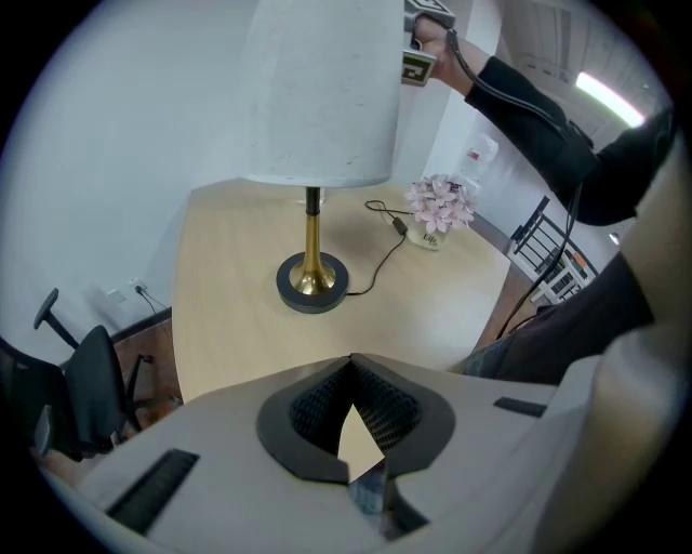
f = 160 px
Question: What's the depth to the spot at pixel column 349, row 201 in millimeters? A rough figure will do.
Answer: 577 mm

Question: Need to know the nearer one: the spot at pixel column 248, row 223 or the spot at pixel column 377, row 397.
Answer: The spot at pixel column 377, row 397

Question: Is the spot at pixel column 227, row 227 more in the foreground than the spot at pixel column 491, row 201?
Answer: Yes

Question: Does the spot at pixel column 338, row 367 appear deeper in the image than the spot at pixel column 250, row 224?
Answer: No

